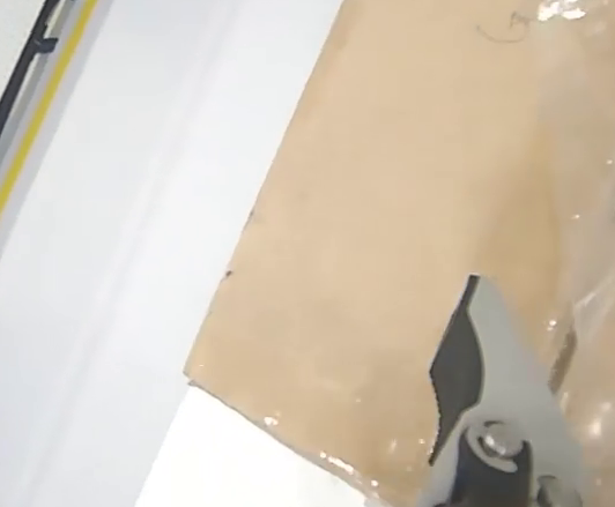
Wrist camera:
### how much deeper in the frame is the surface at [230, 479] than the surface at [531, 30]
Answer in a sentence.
The front-to-back separation from the surface at [531, 30] back to the surface at [230, 479] is 19.6 cm.

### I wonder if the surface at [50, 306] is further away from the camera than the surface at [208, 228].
Yes

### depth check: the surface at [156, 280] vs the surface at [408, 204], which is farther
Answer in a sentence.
Ranking the surface at [156, 280] and the surface at [408, 204] by depth, the farther comes out as the surface at [156, 280].

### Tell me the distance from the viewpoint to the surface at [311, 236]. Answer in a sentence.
The distance from the camera to the surface at [311, 236] is 19.6 cm.

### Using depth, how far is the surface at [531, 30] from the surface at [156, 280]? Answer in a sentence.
The straight-line distance between the surface at [531, 30] and the surface at [156, 280] is 133.0 cm.

